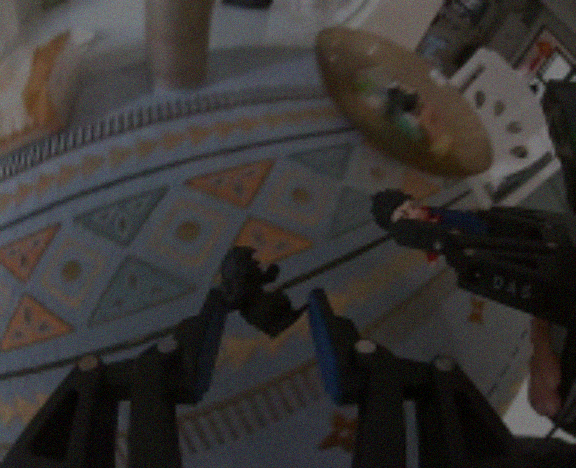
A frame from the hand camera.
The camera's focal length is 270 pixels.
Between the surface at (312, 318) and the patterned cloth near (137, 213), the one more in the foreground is the surface at (312, 318).
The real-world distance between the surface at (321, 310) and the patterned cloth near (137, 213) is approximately 161 millimetres.
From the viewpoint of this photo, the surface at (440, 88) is 330 millimetres away.
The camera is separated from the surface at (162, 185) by 200 millimetres.
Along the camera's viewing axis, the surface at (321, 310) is 101 millimetres out.
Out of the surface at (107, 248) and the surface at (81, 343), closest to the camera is the surface at (81, 343).
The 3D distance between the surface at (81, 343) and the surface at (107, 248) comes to 74 millimetres.
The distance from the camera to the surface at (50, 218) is 158 millimetres.
